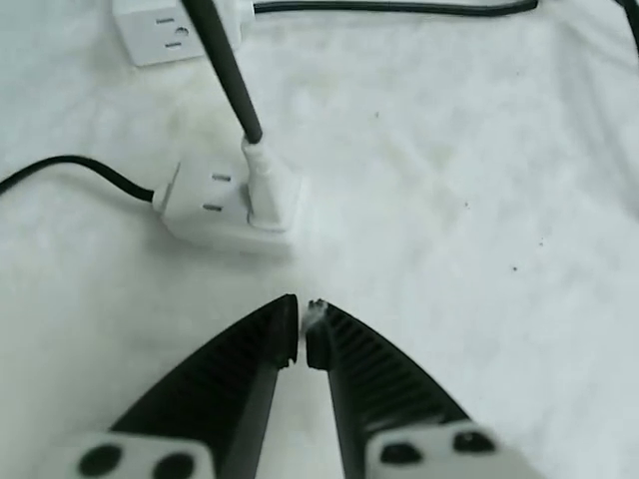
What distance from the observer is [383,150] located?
0.584ft

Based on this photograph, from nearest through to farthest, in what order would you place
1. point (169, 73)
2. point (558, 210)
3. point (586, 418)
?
1. point (586, 418)
2. point (558, 210)
3. point (169, 73)

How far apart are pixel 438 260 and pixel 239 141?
9.0 centimetres

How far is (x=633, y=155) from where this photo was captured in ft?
0.574

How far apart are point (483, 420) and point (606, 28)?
173 millimetres

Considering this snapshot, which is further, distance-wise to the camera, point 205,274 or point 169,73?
point 169,73

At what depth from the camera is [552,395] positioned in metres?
0.147

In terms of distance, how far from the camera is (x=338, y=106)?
18.5 centimetres

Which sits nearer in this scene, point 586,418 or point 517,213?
point 586,418

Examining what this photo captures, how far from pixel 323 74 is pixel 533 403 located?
0.146 metres

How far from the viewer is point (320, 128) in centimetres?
18.2

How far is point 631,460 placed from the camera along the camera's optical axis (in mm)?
140

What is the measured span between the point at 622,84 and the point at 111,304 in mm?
218

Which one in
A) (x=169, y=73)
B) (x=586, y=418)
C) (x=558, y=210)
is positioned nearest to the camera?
(x=586, y=418)

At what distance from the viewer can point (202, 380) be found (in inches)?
3.74

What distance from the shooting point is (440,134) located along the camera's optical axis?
18.0 centimetres

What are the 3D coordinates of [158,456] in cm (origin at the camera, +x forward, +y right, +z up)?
(7.1, -2.4, -3.5)

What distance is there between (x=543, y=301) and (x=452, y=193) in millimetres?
49

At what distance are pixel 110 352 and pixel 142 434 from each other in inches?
3.44

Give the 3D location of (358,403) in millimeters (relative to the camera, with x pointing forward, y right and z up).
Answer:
(88, 9, -33)

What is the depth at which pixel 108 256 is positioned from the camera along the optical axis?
0.547ft

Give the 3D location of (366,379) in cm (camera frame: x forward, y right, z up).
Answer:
(9.6, 1.1, -3.1)

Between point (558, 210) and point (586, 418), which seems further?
point (558, 210)
